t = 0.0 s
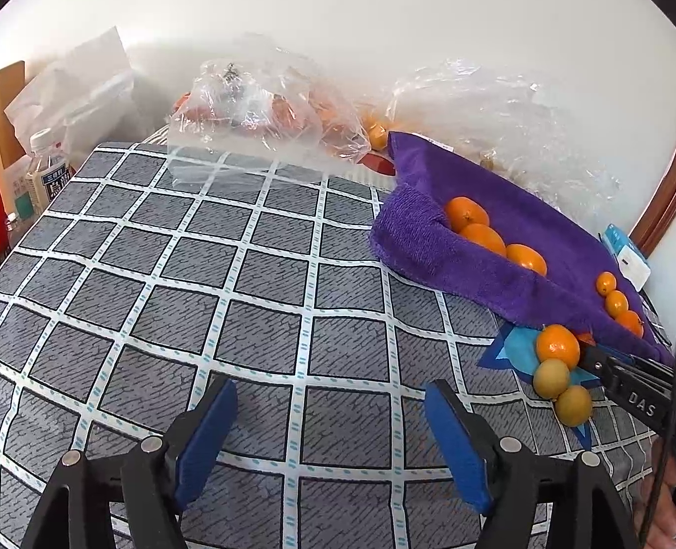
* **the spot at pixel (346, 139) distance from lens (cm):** 24
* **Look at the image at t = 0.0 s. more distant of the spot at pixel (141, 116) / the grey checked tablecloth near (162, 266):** spot at pixel (141, 116)
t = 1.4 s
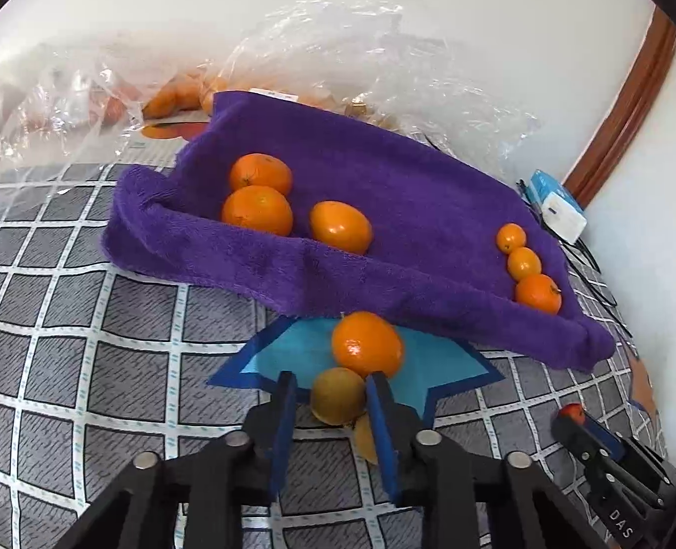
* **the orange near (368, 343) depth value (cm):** 13
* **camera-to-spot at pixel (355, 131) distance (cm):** 28
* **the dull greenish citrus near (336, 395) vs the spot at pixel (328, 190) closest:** dull greenish citrus near (336, 395)
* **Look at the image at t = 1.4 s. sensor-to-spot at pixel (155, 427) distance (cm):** 10
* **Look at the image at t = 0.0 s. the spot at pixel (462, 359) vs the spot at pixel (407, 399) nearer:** spot at pixel (407, 399)
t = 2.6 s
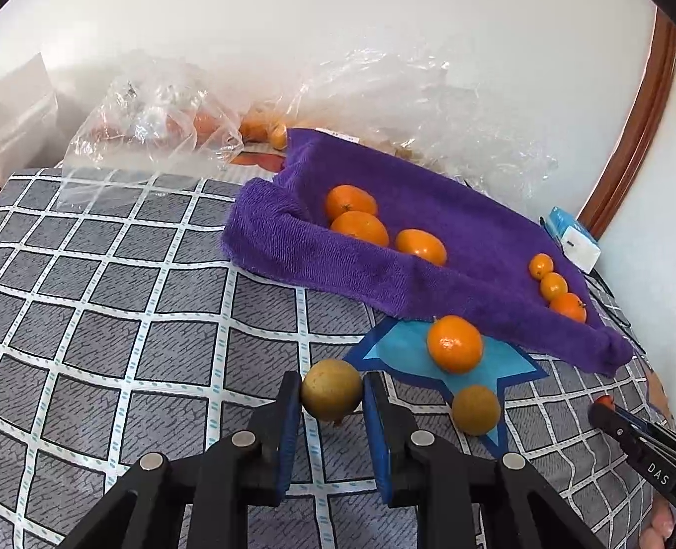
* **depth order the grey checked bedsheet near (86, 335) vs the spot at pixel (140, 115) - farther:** spot at pixel (140, 115)
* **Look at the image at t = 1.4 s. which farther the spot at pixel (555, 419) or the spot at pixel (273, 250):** spot at pixel (555, 419)
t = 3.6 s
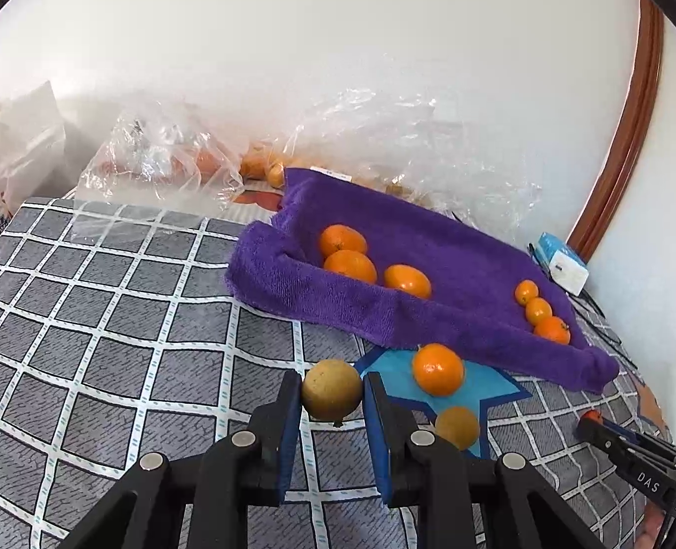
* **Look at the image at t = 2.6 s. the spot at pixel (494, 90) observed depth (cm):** 40
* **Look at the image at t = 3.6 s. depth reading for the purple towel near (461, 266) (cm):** 35
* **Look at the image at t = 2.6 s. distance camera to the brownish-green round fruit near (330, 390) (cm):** 10
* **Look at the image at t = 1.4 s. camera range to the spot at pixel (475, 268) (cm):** 23
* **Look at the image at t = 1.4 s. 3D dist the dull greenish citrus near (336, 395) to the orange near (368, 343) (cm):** 3
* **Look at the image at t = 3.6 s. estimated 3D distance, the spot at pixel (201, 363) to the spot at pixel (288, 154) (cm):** 31
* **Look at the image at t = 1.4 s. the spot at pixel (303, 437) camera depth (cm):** 12
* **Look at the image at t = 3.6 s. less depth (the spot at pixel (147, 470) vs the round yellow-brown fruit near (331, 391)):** spot at pixel (147, 470)
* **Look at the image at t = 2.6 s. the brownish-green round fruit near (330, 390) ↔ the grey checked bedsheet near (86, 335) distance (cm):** 12
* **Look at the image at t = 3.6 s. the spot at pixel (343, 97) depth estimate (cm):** 37
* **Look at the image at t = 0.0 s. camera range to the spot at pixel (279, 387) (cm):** 12
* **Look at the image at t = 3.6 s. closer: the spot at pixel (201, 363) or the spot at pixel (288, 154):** spot at pixel (201, 363)
